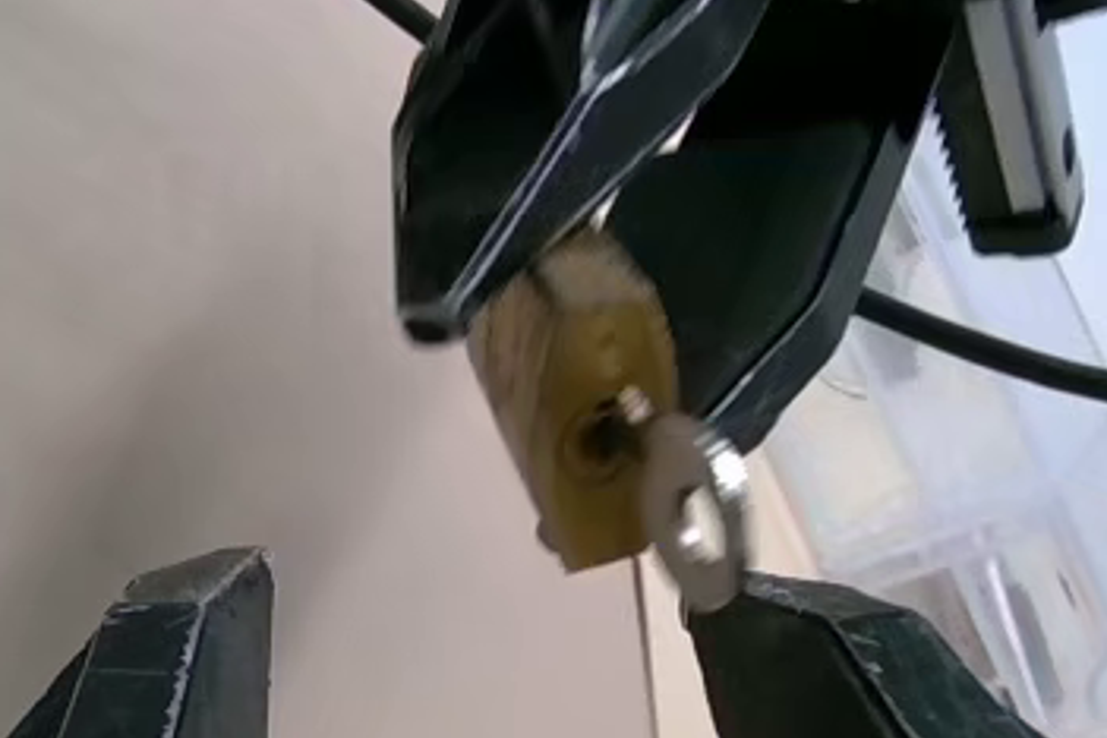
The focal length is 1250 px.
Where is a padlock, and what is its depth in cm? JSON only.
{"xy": [572, 408], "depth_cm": 9.0}
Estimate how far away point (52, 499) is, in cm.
21.9
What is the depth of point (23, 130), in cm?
24.5
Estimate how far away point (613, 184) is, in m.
0.091
